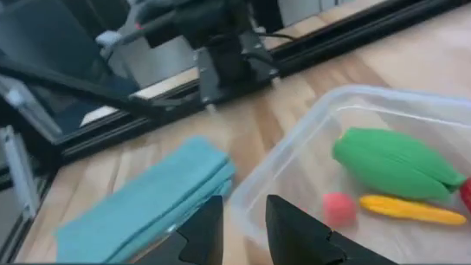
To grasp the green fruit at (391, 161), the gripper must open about 48 mm.
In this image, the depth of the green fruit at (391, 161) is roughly 216 mm.
